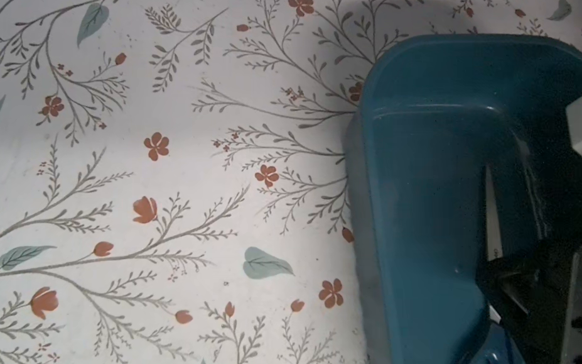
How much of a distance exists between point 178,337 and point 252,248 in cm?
6.5

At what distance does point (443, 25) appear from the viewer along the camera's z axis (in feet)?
1.092

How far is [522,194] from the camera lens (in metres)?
0.310

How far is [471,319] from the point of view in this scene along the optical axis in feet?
0.921

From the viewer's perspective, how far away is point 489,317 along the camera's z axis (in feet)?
0.929

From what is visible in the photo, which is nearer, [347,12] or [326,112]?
[326,112]

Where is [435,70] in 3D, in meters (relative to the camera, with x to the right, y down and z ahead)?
(0.090, -0.067, 0.278)

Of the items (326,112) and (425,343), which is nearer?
(425,343)

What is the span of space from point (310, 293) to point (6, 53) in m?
0.242

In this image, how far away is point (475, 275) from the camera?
0.285m

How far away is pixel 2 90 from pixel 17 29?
0.135 feet

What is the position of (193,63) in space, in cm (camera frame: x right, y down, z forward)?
(-6.7, -7.6, 28.2)

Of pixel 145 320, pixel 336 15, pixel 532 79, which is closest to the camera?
pixel 145 320

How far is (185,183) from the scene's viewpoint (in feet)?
0.863

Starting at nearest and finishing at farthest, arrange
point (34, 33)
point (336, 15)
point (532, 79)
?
point (34, 33) → point (532, 79) → point (336, 15)

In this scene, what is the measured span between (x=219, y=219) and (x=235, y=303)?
4.9 centimetres

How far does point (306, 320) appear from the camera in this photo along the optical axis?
262mm

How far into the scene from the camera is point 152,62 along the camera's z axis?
0.276 m

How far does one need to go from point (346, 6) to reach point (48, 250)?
256mm

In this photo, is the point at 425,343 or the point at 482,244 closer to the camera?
the point at 425,343

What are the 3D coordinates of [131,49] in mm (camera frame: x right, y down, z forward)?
(-108, -84, 275)

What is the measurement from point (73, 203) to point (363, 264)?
7.01 inches

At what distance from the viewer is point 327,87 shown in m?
0.300
